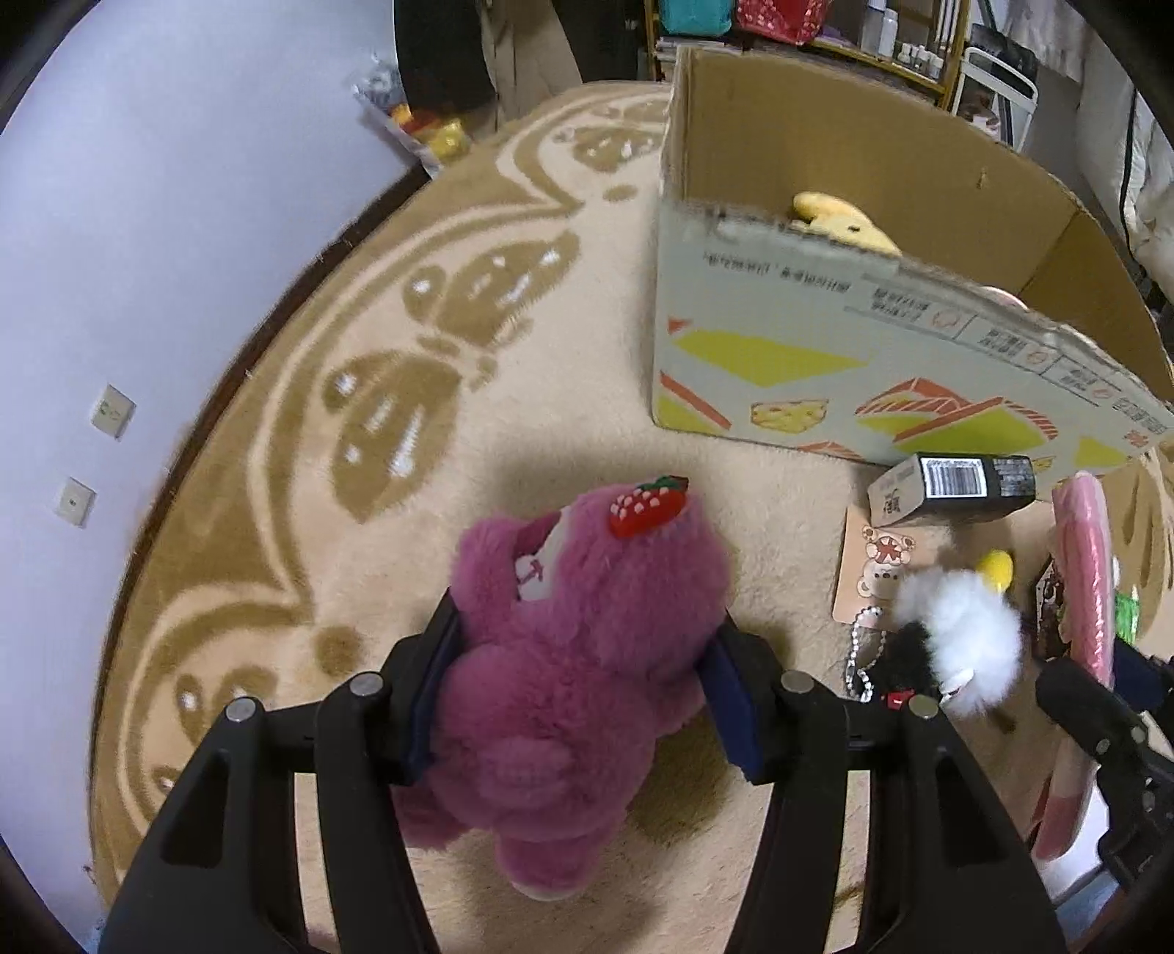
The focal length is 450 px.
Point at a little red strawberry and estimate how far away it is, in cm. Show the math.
Pixel: (650, 503)
Opposite edges: (608, 526), (688, 487)
Size in the image = √((688 − 608)² + (526 − 487)²) = 89 px
Real size ≈ 1.9 cm
Distance = focal length × real size / size in the image = 450 × 1.9 / 89 = 9.6 cm
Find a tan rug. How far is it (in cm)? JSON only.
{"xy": [294, 441], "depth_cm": 22.2}
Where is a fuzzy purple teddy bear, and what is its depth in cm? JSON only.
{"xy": [573, 661], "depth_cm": 8.9}
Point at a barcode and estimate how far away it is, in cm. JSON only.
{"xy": [954, 481], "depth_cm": 11.8}
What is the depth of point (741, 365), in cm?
13.0
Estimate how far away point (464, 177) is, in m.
0.32
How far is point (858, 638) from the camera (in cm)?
14.5
